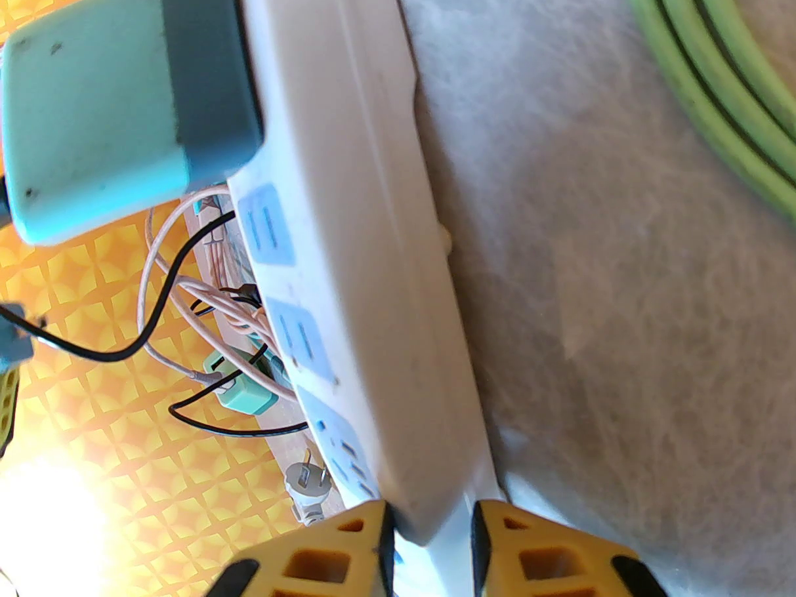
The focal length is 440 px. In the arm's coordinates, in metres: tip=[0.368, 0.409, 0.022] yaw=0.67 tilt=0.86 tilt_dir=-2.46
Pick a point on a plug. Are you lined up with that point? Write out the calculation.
Plug: pixel (307, 481)
Going straight down, the gripper lands at: (498, 452)
Gap right in the picture ≈ -0.134 m
Gap up in the picture ≈ -0.148 m
Picture right, in the arm's axes = (cos(yaw), sin(yaw)) = (cos(0.67), sin(0.67)) = (0.784, 0.621)
Picture up, in the arm's axes = (-sin(yaw), cos(yaw)) = (-0.621, 0.784)
Move = gap right * picture right + gap up * picture up = -0.134 * (0.784, 0.621) + (-0.148) * (-0.621, 0.784) = (-0.013, -0.199) m
Target = tip + move = (0.368, 0.409) + (-0.013, -0.199) = (0.355, 0.210) m
Length of the move = sqrt((-0.013)^2 + (-0.199)^2) = 0.199 m
Lined up (within 0.02 m)? 0.199 >= 0.02, so no
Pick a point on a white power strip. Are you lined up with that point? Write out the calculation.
White power strip: pixel (333, 203)
Going straight down, the gripper lands at: (498, 452)
Gap right in the picture ≈ -0.014 m
Gap up in the picture ≈ 0.066 m
Picture right, in the arm's axes = (cos(yaw), sin(yaw)) = (cos(0.67), sin(0.67)) = (0.784, 0.621)
Picture up, in the arm's axes = (-sin(yaw), cos(yaw)) = (-0.621, 0.784)
Move = gap right * picture right + gap up * picture up = -0.014 * (0.784, 0.621) + 0.066 * (-0.621, 0.784) = (-0.052, 0.043) m
Target = tip + move = (0.368, 0.409) + (-0.052, 0.043) = (0.316, 0.452) m
Length of the move = sqrt((-0.052)^2 + 0.043^2) = 0.067 m
Lined up (within 0.02 m)? 0.067 >= 0.02, so no
